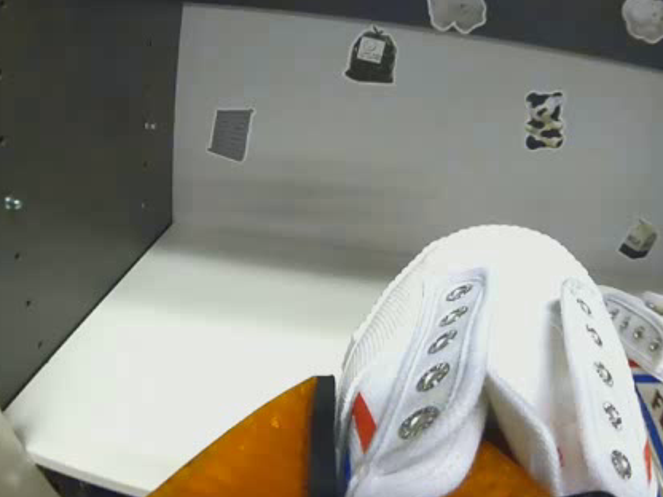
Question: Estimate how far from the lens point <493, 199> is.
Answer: about 412 millimetres

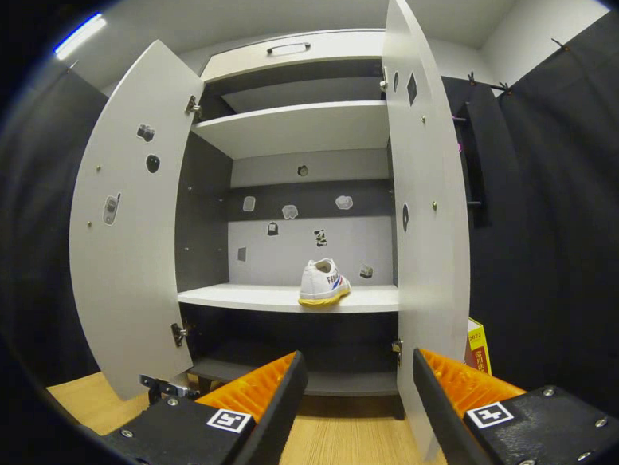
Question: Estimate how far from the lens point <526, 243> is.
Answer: about 695 millimetres

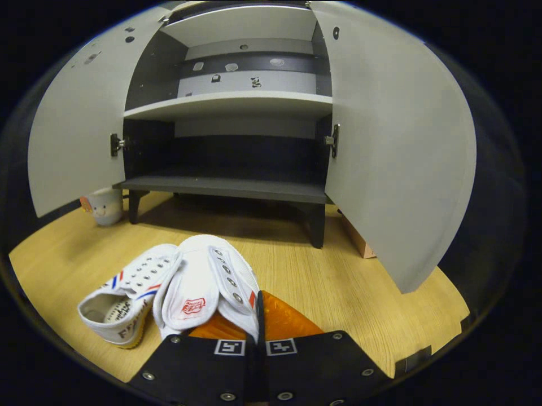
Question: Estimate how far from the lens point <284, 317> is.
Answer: about 93 millimetres

